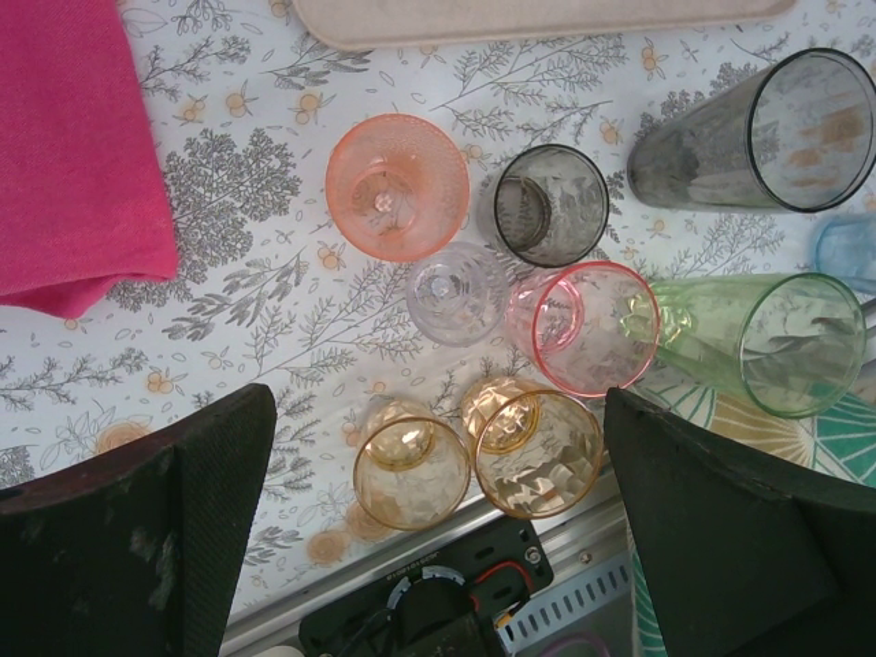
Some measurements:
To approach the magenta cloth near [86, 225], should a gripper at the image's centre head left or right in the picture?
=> Left
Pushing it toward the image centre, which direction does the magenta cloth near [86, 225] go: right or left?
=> Right
